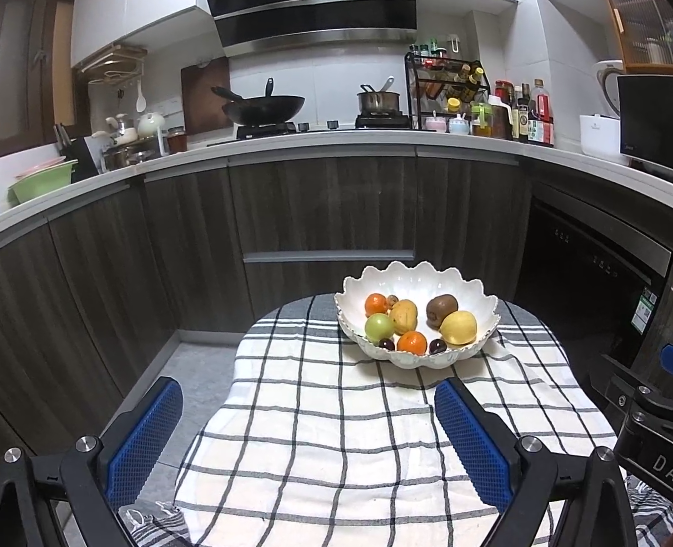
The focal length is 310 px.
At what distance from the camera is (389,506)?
0.811ft

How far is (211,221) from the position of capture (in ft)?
3.234

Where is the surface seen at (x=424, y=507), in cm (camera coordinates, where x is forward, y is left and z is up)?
(24.1, -9.8, -23.8)

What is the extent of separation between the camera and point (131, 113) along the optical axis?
1.207 meters

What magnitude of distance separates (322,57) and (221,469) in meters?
1.538

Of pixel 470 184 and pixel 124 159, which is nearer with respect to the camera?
pixel 470 184

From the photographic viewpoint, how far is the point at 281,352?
1.617ft

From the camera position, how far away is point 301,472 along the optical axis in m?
0.290

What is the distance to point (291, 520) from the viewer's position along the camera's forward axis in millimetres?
233

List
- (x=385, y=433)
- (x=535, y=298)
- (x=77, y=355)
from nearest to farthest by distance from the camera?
(x=385, y=433) < (x=77, y=355) < (x=535, y=298)

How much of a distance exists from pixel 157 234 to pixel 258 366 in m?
0.833

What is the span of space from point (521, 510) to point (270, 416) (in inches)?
14.75

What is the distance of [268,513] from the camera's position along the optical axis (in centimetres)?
23.9

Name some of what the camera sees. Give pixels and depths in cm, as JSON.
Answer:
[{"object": "kiwi", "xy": [441, 309], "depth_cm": 49.7}, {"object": "yellow-brown mottled fruit", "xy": [403, 315], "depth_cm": 51.1}, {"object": "checked cloth", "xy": [336, 452], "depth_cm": 31.7}, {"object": "yellow fruit", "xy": [458, 327], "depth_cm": 45.4}, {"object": "green round fruit", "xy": [378, 328], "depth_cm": 47.3}]

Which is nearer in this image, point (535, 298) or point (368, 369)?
point (368, 369)

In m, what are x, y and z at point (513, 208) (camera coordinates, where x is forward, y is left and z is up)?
(0.904, -0.602, 0.224)

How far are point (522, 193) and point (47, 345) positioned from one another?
1.493 m

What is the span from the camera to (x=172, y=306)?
1156 mm
